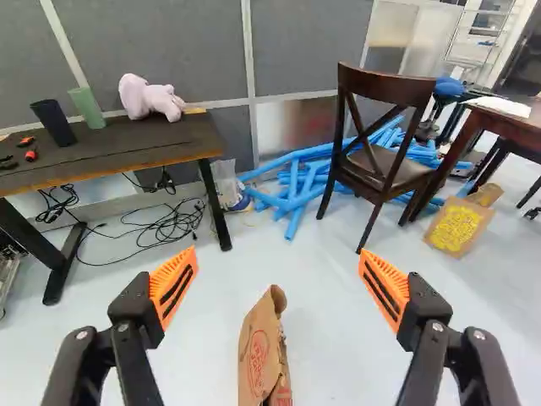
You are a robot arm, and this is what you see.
(1) Tell me the distance from the camera to the floor at [330, 331]. (Unit: inches) Reply in plain English.
Solution: Depth: 35.9 inches.
(2) Depth check: which is nearer the camera, the surface at [385, 306] or the table at [152, 140]? Reply in plain English.
Solution: The surface at [385, 306] is nearer.
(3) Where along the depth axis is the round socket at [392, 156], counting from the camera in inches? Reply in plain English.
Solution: I can't tell, because I don't see any round socket.
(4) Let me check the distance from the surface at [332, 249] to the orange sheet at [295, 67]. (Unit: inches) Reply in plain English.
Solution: I can't see the orange sheet here.
(5) distance from camera to the black cup in inches? Reply in plain English.
Solution: About 29.7 inches from the camera.
(6) The surface at [99, 258] — depth in inches? Reply in plain English.
Solution: Its depth is about 46.4 inches.
